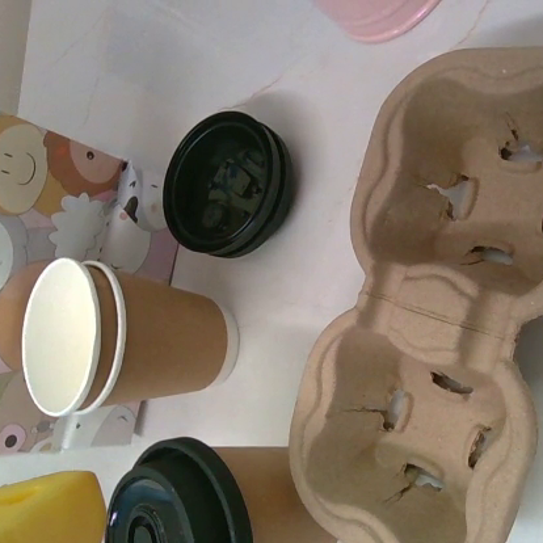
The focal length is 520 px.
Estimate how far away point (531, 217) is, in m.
0.225
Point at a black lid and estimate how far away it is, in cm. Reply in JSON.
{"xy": [228, 189], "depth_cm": 33.5}
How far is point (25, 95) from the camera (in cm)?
62.6
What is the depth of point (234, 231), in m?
0.324
